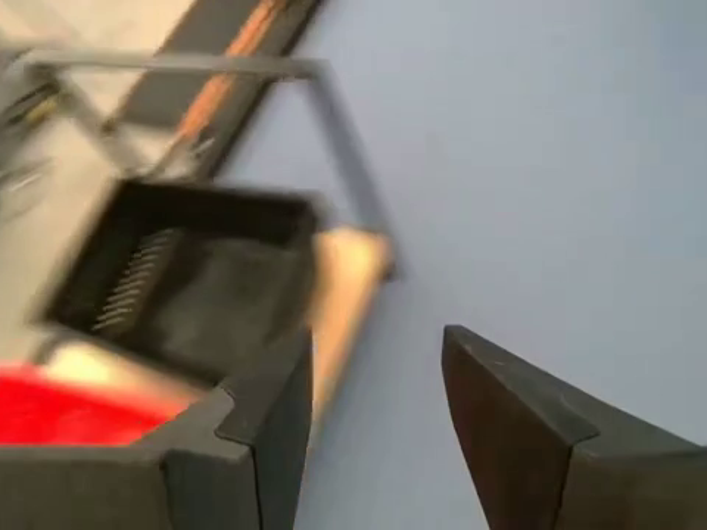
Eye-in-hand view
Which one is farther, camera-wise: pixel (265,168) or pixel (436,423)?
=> Pixel (265,168)
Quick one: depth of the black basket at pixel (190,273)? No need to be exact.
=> 32 cm
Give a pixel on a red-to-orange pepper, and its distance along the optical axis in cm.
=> I don't see the red-to-orange pepper anywhere in the frame.
